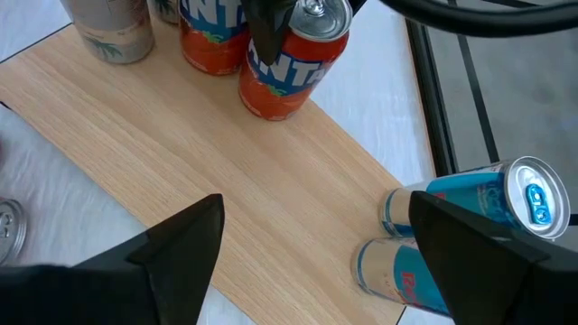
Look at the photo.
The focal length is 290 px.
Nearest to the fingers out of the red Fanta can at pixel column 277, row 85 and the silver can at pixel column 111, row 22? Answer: The red Fanta can.
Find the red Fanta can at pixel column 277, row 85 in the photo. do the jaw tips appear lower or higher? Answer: Lower.
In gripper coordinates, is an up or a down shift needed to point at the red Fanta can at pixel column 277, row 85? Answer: Up.
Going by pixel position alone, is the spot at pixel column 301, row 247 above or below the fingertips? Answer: Below.
